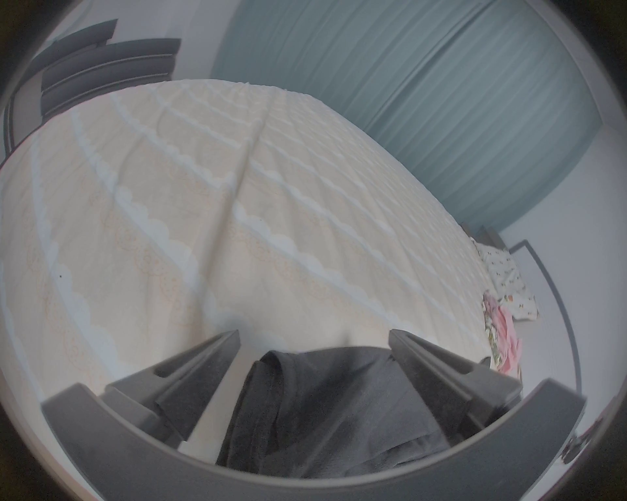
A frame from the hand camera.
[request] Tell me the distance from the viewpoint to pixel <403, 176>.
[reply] The depth of pixel <403, 176> is 69.1 cm.
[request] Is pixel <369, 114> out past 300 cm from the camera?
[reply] no
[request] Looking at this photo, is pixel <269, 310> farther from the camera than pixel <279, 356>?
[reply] yes
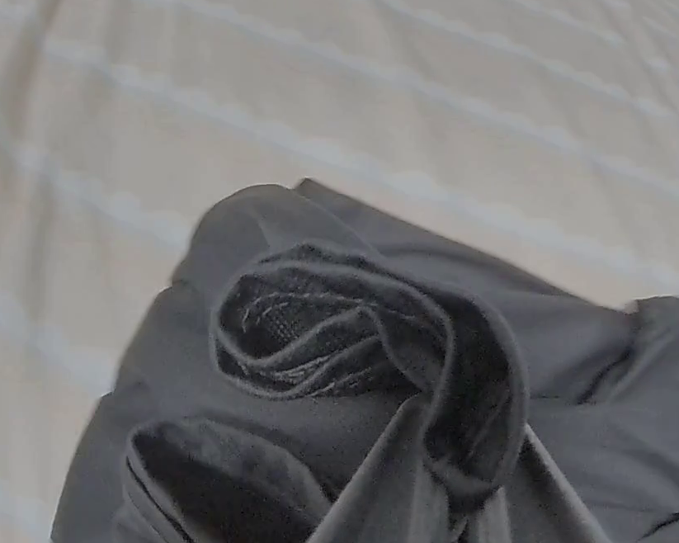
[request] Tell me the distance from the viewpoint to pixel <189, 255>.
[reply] The depth of pixel <189, 255> is 21.4 cm.
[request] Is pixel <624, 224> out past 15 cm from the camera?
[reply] yes
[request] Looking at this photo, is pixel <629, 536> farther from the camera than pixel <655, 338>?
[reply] no
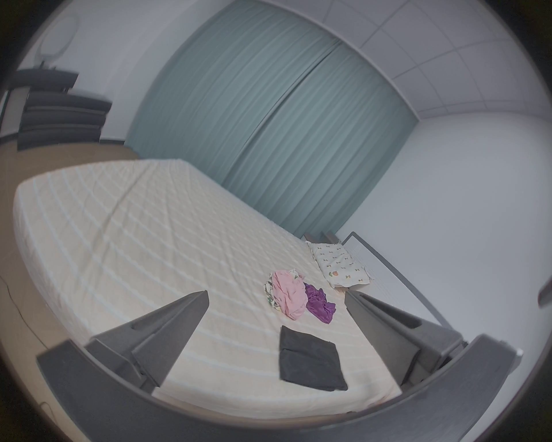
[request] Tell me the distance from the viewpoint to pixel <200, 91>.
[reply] The depth of pixel <200, 91> is 132.3 cm.
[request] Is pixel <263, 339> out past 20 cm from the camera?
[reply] yes
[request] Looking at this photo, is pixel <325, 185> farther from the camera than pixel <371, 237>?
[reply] yes
